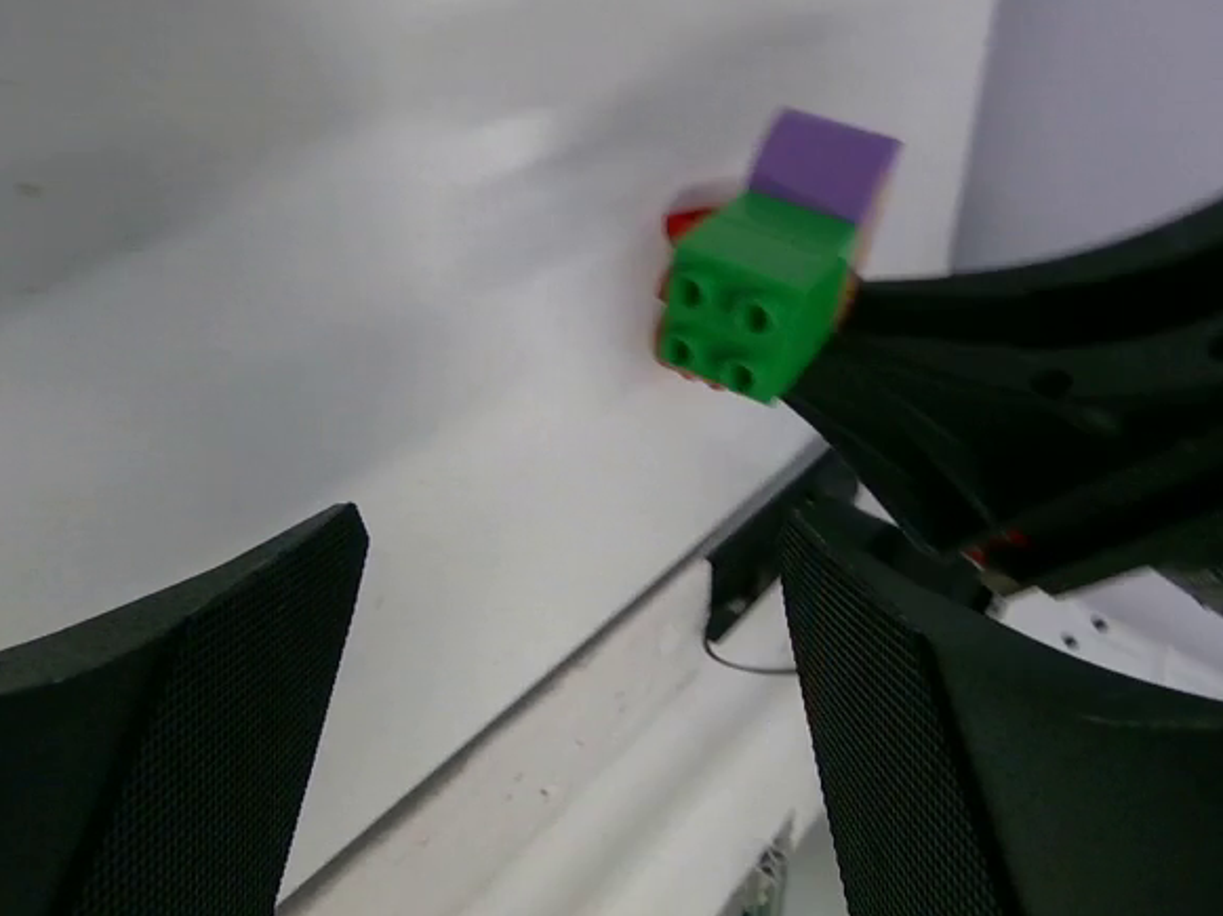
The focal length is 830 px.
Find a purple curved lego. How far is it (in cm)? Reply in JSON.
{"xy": [824, 165], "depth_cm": 20.0}
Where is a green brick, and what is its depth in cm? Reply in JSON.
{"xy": [758, 270], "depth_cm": 17.7}
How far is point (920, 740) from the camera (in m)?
0.083
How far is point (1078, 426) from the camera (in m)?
0.188
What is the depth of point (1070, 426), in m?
0.190
